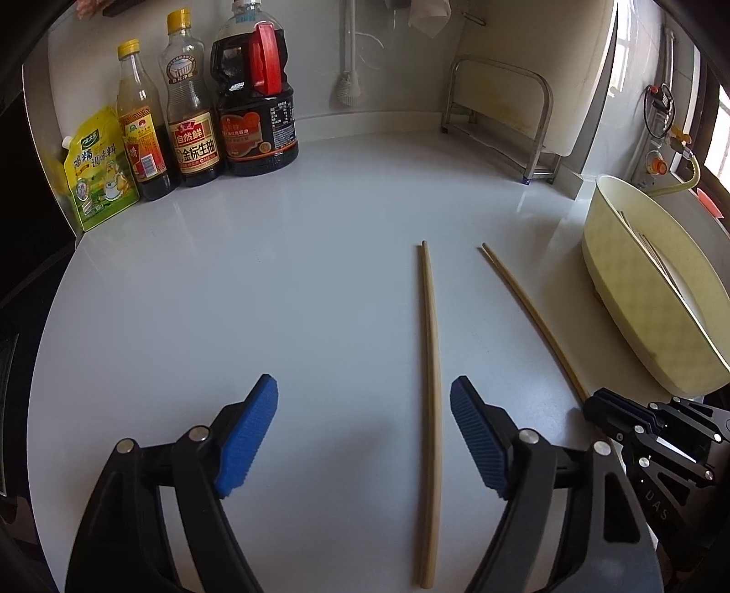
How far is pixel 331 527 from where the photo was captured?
0.104m

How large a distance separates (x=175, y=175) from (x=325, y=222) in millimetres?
262

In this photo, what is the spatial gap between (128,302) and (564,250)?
433mm

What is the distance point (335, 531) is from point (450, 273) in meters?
0.191

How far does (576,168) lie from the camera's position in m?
0.304

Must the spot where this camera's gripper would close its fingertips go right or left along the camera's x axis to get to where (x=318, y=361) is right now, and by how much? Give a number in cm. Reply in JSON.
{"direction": "left", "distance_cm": 2.7}

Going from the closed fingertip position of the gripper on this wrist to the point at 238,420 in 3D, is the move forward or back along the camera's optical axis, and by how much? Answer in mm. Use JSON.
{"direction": "back", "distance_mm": 52}

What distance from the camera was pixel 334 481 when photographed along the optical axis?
12.0 cm

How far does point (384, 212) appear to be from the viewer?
258mm

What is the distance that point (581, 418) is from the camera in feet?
0.443

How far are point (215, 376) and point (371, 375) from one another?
0.096m

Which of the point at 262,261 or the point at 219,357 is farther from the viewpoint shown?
the point at 262,261

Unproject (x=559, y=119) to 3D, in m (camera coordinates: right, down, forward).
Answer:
(0.251, -0.240, 0.232)

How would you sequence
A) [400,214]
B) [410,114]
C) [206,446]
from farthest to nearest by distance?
[410,114] > [400,214] > [206,446]

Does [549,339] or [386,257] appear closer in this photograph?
[549,339]

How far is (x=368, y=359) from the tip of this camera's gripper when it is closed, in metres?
0.033

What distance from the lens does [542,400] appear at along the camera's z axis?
0.145m

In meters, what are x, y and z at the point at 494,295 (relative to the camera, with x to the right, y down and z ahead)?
(0.100, -0.008, 0.198)

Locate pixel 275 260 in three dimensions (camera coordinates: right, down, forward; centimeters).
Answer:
(-7.1, -3.6, 21.4)

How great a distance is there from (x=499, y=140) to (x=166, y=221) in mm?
526

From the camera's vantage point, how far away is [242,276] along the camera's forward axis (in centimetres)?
20.3

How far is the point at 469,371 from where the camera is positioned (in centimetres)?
16.0

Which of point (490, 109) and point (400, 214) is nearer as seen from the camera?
point (400, 214)

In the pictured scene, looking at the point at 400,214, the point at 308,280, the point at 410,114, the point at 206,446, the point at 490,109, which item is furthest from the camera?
the point at 410,114

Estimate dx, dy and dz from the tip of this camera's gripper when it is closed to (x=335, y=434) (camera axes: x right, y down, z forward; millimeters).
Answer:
(-15, 33, 5)

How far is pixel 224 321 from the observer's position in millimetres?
177

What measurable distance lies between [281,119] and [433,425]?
34.8cm
